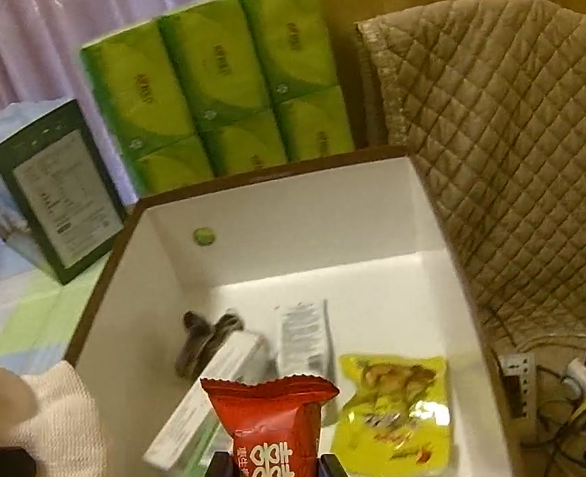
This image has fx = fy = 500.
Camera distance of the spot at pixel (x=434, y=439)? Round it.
12 inches.
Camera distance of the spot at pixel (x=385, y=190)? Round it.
17 inches.
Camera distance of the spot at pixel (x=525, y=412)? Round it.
24 inches.
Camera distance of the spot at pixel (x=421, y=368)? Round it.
14 inches.
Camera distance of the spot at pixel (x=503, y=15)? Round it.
22 inches.
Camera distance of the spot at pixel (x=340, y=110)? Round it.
22 inches.
